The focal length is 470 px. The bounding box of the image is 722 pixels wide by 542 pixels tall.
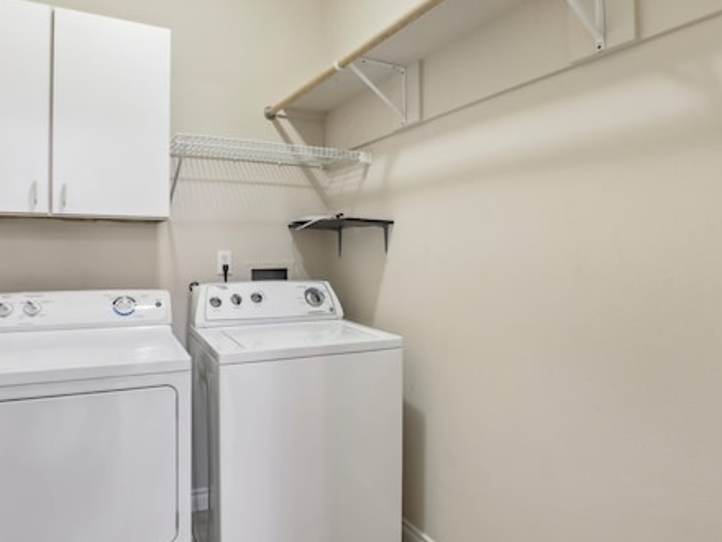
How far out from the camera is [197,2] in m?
2.24

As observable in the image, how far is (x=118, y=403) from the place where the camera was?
129 cm

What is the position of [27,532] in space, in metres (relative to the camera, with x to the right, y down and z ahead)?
(-0.87, 0.68, 1.19)

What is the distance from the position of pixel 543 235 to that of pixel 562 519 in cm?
83

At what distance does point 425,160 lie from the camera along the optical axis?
6.31 ft

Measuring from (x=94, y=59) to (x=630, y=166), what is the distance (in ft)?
6.11

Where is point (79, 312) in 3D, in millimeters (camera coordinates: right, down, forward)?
(-1107, 162, 1770)

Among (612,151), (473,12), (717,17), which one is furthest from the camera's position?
(473,12)

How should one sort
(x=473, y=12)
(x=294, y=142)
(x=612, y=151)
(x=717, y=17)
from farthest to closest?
1. (x=294, y=142)
2. (x=473, y=12)
3. (x=612, y=151)
4. (x=717, y=17)

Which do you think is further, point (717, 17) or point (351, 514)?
point (351, 514)

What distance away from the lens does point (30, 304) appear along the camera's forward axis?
1.71 metres

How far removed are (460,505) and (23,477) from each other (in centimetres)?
141

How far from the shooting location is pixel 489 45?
5.25ft

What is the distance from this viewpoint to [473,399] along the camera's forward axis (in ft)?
5.61

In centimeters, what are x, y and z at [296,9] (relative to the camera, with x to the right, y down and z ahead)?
(-37, -146, 253)

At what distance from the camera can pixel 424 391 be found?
1.94m

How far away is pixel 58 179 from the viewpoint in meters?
1.67

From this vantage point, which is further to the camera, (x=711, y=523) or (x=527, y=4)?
(x=527, y=4)

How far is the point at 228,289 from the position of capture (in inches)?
81.5

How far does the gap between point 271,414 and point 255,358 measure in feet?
0.64

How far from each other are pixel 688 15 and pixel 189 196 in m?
1.98

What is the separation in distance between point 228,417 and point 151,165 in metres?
1.05

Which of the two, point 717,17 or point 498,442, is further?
point 498,442
